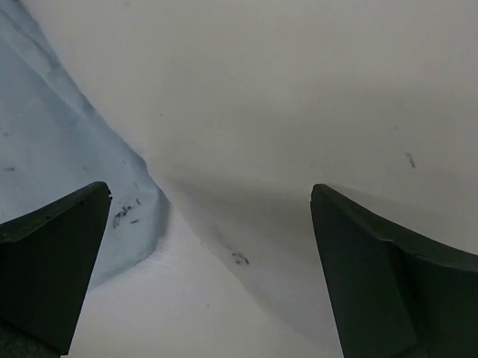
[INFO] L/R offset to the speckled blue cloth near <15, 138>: Left 20.1 centimetres.
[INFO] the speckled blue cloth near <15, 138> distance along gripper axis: 14.9 centimetres.
